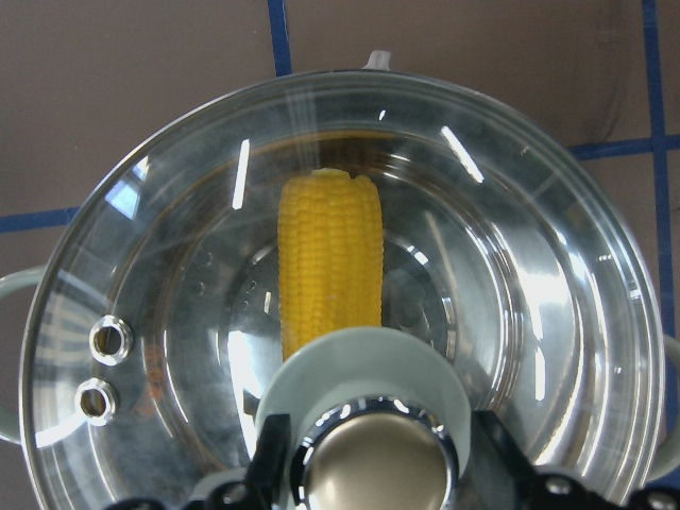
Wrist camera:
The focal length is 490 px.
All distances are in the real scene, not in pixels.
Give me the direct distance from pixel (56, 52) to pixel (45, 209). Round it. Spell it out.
nine centimetres
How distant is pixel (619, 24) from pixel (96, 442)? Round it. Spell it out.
thirty-seven centimetres
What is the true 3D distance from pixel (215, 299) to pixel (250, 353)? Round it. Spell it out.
four centimetres
